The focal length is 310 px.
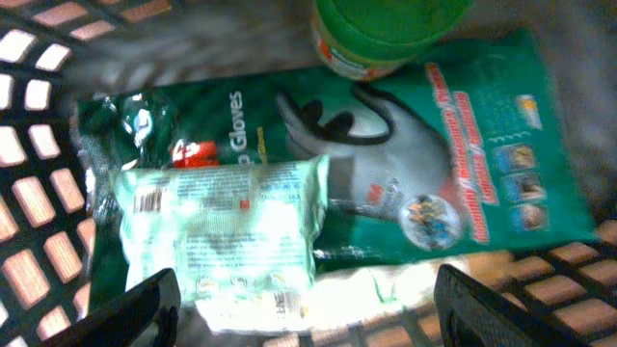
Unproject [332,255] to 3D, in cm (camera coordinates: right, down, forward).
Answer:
(1.3, 4.9, 18.8)

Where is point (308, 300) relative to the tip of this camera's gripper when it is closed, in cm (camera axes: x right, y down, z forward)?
(0.0, 4.6, 10.2)

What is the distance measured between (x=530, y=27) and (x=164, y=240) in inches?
10.42

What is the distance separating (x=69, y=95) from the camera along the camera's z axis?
0.653 ft

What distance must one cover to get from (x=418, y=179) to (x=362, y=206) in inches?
1.46

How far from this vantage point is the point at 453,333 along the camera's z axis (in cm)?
8.4

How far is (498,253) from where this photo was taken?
0.623 feet

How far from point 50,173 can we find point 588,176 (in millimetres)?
359

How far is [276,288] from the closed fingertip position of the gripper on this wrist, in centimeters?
7.1

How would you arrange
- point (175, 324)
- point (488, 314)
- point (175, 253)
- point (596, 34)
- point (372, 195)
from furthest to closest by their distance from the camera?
point (596, 34)
point (372, 195)
point (175, 253)
point (175, 324)
point (488, 314)

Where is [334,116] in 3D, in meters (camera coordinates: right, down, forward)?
(0.015, -0.036, 0.195)

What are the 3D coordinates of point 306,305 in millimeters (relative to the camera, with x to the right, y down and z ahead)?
(-2, 83, 197)

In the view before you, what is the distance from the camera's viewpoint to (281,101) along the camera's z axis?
197mm

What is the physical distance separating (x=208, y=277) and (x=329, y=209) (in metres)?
0.076

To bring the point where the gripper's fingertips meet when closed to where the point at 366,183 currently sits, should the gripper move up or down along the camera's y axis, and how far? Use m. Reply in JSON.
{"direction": "up", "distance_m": 0.028}

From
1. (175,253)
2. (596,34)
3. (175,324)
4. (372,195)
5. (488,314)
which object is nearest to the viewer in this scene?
(488,314)

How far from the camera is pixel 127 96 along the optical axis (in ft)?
0.657

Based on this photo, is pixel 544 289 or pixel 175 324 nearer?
pixel 175 324

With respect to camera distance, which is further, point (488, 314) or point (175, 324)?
point (175, 324)

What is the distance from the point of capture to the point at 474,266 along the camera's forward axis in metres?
0.191

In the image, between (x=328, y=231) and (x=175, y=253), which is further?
(x=328, y=231)

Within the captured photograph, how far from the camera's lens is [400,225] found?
0.608 feet

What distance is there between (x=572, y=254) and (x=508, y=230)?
70 mm

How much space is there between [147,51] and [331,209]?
156 mm

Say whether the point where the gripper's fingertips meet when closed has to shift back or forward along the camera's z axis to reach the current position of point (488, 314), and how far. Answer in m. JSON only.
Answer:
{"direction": "back", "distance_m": 0.026}

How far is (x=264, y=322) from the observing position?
0.647 feet

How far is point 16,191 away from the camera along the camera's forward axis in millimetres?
166
